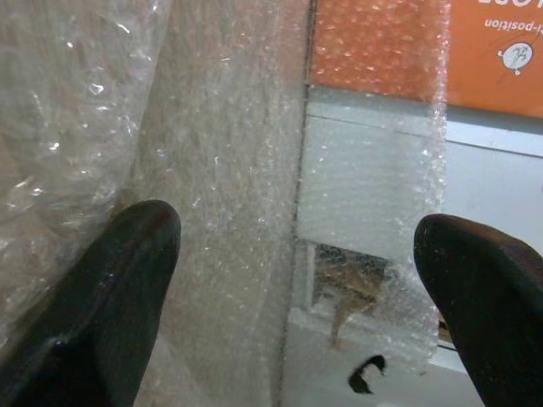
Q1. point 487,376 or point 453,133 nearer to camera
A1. Pretty sure it's point 487,376.

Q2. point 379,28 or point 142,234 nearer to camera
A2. Pretty sure it's point 142,234.

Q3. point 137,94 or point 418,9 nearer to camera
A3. Pretty sure it's point 137,94.

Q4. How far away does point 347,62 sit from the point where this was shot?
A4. Depth: 26.7 cm.

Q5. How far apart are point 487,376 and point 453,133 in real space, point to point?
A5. Around 24.7 cm, point to point.

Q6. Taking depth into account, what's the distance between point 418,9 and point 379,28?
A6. roughly 2.6 cm

